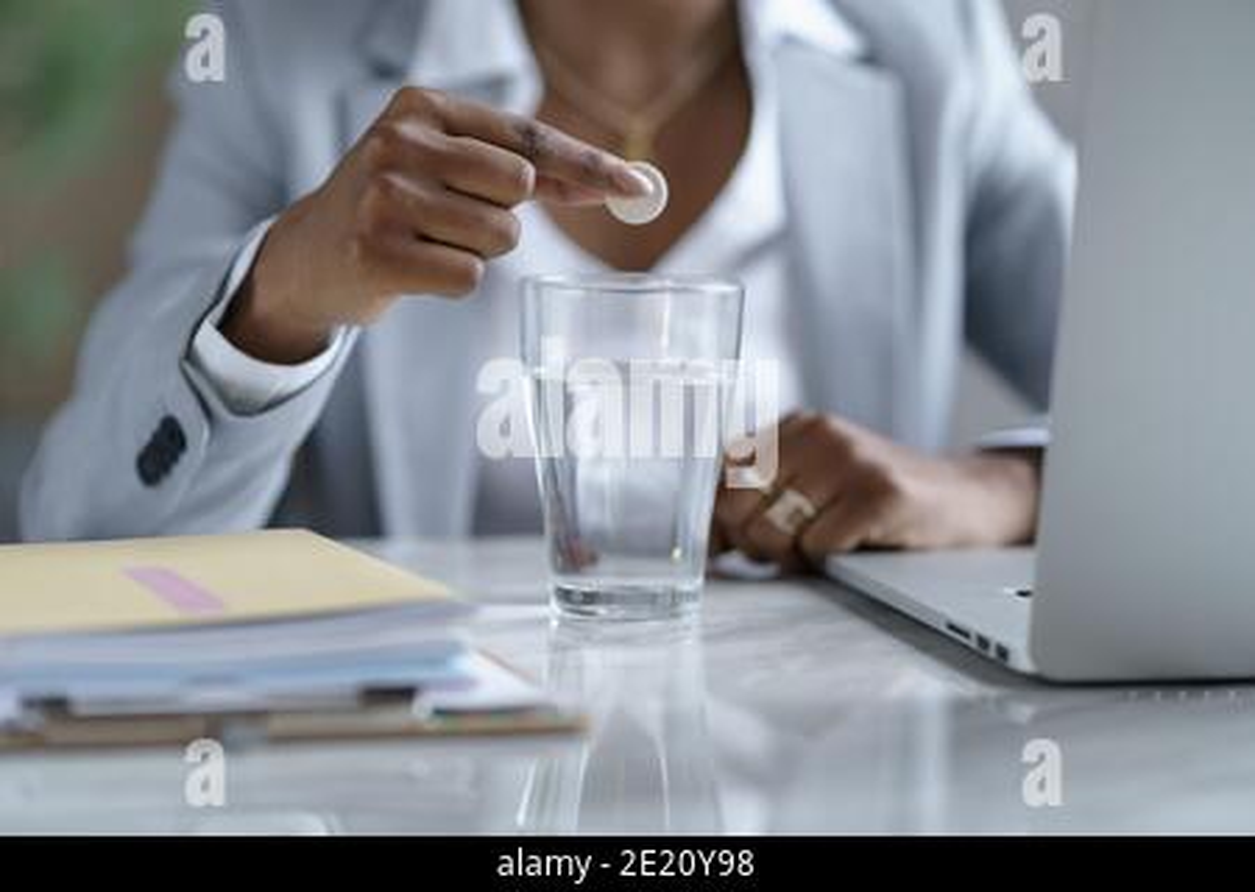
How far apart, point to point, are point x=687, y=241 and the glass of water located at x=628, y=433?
Around 48.7 cm.
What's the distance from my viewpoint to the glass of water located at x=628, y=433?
Looks like 100.7 cm.
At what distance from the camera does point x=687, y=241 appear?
Somewhere near 148.2 cm.
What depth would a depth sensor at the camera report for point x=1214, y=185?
Estimated at 90.2 cm.
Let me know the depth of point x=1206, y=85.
Its depth is about 89.7 cm.
